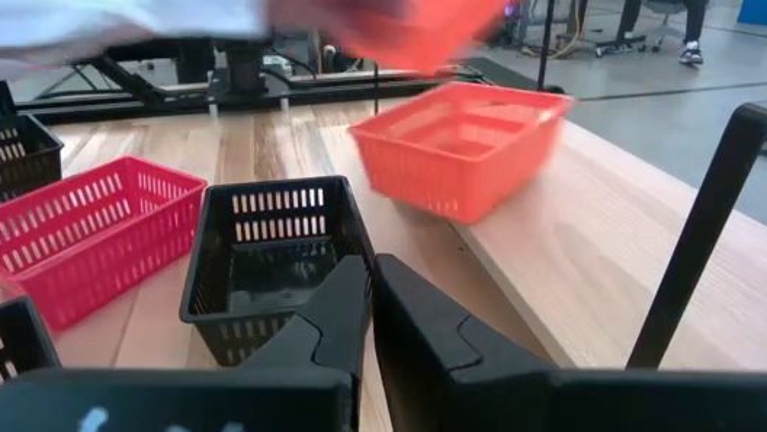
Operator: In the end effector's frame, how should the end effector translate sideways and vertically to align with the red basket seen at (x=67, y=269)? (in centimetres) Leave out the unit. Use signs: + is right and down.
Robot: -18.5, 10.4
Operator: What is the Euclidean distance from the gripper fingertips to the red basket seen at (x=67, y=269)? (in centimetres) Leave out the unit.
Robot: 28.0
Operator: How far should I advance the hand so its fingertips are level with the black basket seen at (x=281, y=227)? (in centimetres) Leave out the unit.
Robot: 27.9
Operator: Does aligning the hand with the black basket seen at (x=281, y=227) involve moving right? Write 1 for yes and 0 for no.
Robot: 0
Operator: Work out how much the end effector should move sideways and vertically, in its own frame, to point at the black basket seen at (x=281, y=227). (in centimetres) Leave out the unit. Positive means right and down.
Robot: -4.8, 11.6
